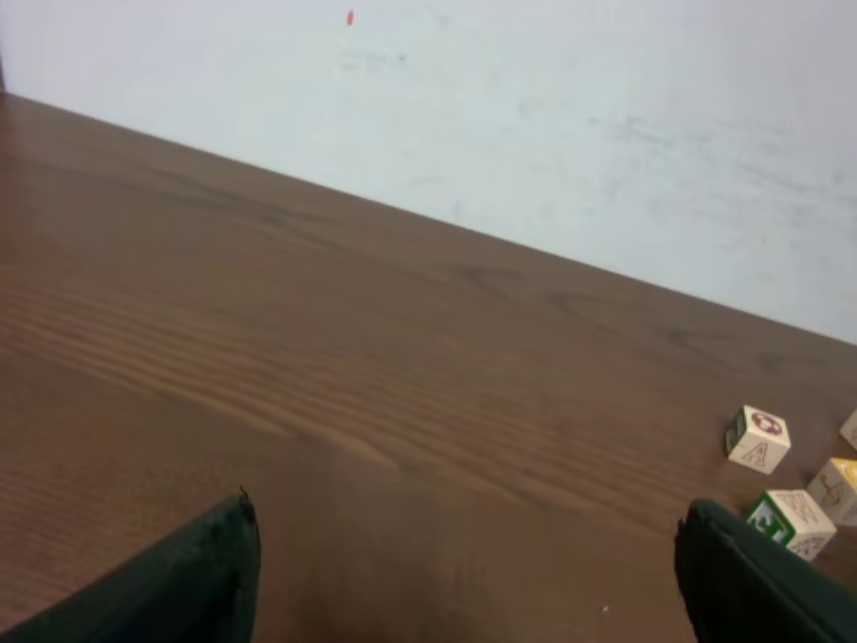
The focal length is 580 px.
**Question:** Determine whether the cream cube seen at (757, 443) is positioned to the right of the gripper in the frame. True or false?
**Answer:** True

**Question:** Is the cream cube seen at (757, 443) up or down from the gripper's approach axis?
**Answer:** Down

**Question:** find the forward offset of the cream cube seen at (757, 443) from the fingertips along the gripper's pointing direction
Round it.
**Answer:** 24 cm

